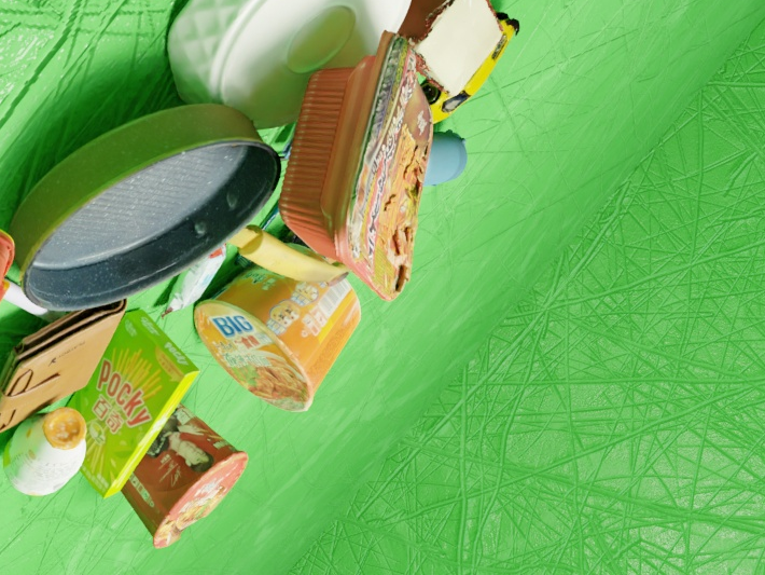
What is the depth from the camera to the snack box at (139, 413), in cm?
89.8
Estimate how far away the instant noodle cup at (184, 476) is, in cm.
108.9
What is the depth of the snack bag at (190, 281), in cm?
91.0
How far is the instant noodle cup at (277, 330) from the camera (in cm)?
101.0
